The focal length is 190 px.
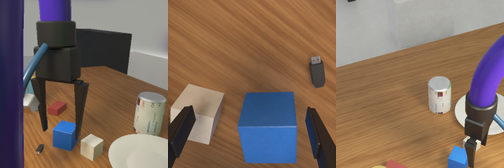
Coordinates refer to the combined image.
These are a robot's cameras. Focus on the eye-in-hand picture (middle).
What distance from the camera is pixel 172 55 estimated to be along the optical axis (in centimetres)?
18.0

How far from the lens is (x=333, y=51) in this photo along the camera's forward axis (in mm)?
156

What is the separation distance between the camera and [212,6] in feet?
0.493

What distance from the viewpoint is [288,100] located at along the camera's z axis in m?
0.172

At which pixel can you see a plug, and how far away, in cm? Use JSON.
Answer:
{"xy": [317, 71], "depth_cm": 16.0}

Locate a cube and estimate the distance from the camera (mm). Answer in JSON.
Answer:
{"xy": [202, 110], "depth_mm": 171}

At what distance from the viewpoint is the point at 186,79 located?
19.4cm

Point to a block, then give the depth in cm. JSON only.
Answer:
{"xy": [268, 128], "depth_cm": 14.9}

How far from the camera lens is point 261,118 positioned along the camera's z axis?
0.158 meters

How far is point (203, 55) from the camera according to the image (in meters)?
0.176

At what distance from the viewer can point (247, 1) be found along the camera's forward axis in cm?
14.4
